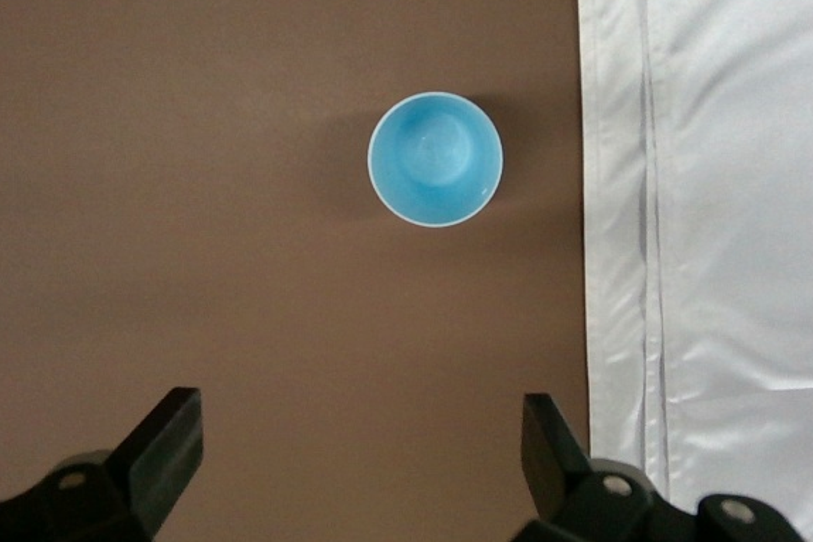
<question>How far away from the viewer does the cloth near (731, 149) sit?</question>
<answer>About 374 mm.</answer>
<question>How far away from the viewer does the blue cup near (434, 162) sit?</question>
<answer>About 390 mm.</answer>
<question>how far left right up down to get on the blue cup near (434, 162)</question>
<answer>Right 36 mm, then up 77 mm.</answer>
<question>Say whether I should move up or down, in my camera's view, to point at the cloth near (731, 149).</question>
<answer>Up.</answer>
